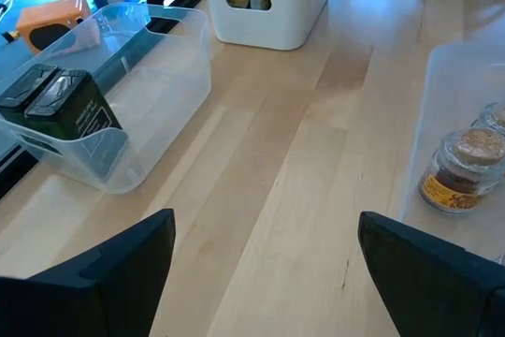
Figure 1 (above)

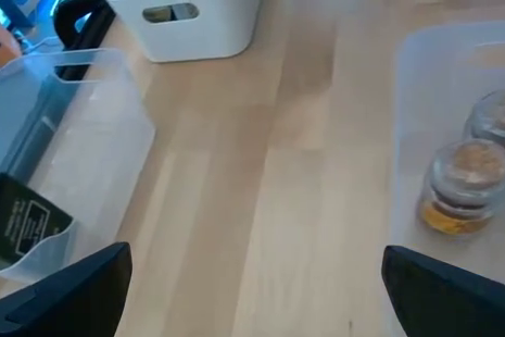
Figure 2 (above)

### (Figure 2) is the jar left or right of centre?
right

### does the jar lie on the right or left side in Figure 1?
right

